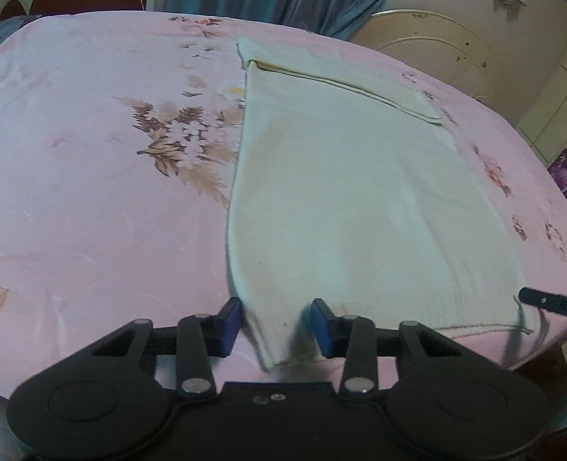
Any idea how far the spot at pixel (x=90, y=98) is from the smooth pink floral bedsheet at (x=99, y=211)? 17.7cm
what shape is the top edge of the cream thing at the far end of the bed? curved, like an arch
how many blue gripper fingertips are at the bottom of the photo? there are two blue fingertips.
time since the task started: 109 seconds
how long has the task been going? it's been going for 109 seconds.
Range to the spot at pixel (x=486, y=334)? 19.3cm
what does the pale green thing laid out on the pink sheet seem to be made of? fabric
Tell me how far into the scene the smooth pink floral bedsheet at (x=99, y=211) sits, measured from the camera. 15.7cm
ok so the spot at pixel (x=150, y=90) and the spot at pixel (x=204, y=12), which one is further away from the camera in this shot the spot at pixel (x=204, y=12)
